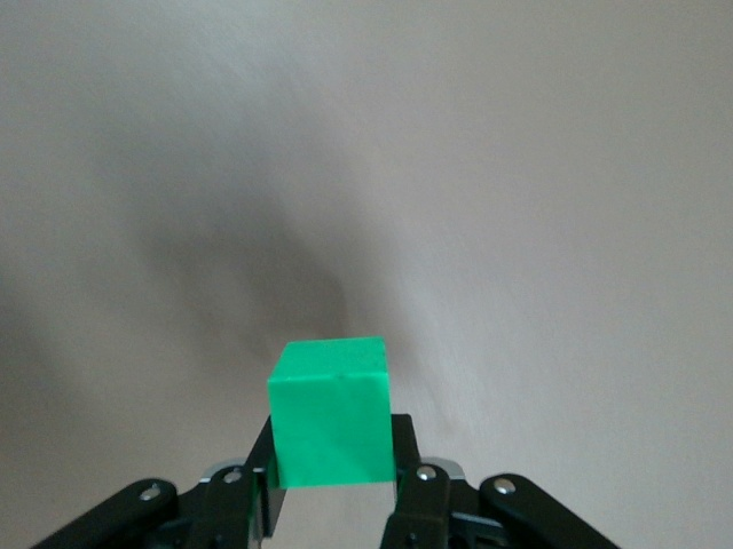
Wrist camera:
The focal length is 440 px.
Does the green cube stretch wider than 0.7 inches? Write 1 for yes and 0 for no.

1

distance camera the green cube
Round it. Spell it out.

five inches

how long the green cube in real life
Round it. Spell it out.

two inches

